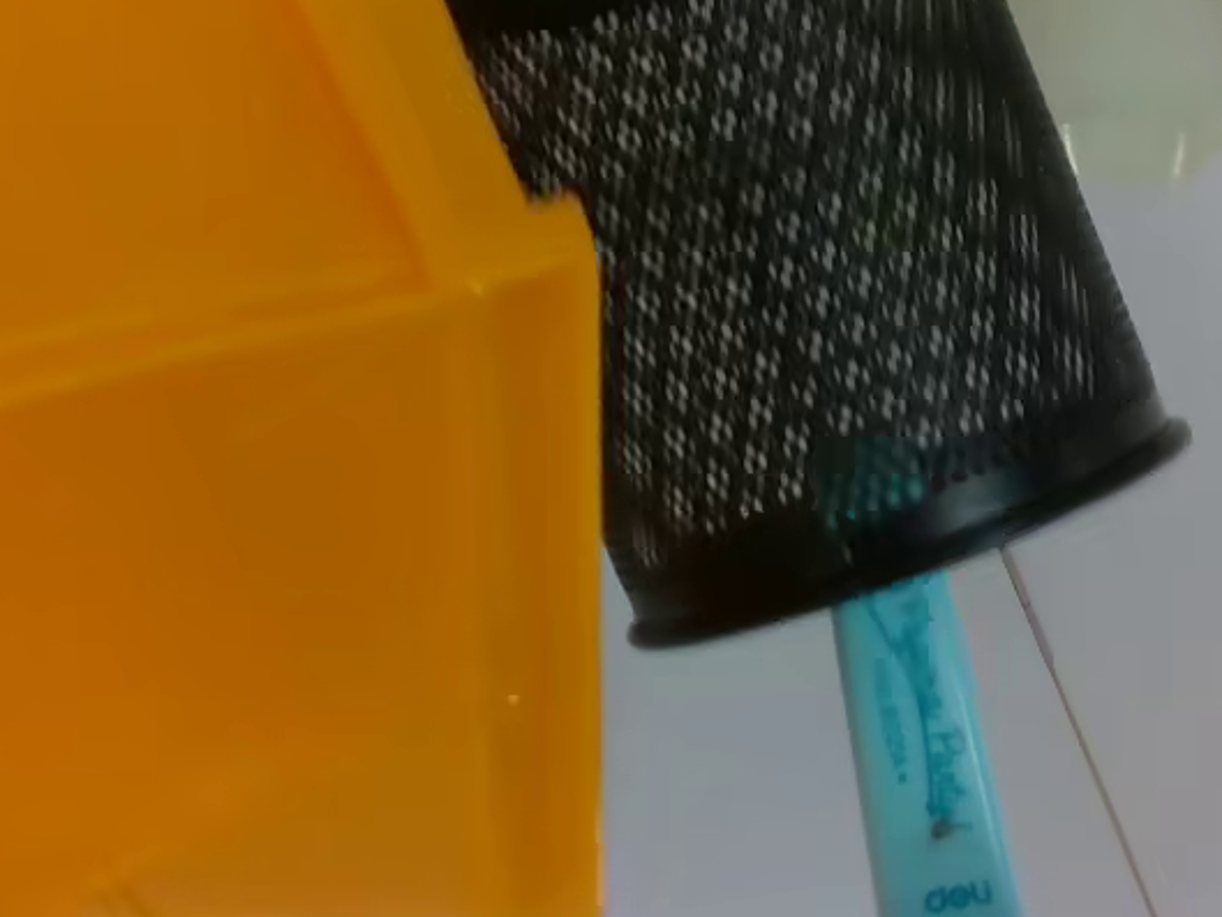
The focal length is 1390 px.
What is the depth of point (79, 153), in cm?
10.0
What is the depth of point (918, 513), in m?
0.160
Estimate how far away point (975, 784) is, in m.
0.155
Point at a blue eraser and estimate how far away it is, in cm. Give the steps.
Location: (918, 712)
Opposite edges: (858, 769), (983, 743)
Apparent size = √((983 - 858)² + (769 - 743)²) = 128 px
True size ≈ 1.5 cm
Distance = focal length × true size / apparent size = 1390 × 1.5 / 128 = 16.3 cm
